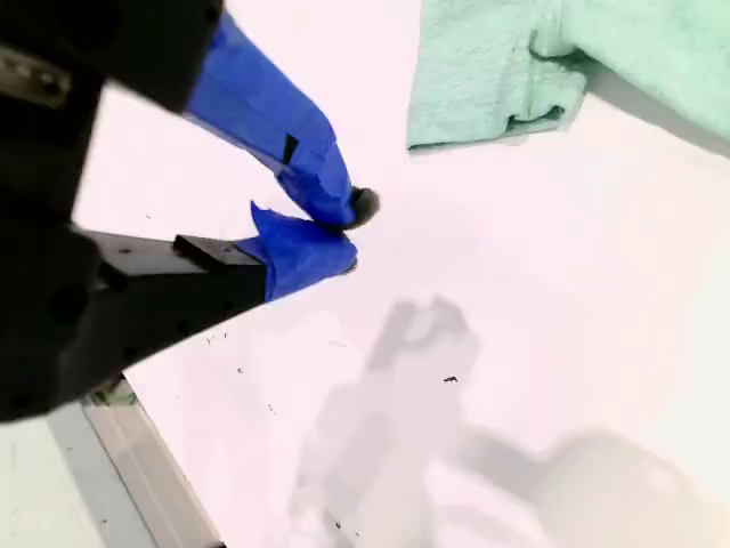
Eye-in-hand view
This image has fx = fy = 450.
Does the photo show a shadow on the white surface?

Yes, there is a grey shadow on the white surface.

What's the camera depth reading for the spot at pixel 491,90? Report lengths in mm. Answer in JSON.

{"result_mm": 131}

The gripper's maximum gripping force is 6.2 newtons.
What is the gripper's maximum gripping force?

6.2 newtons

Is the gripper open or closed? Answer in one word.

Closed

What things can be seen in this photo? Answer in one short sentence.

A black gripper with blue-covered fingertips, a light green piece of fabric and a white surface are in view.

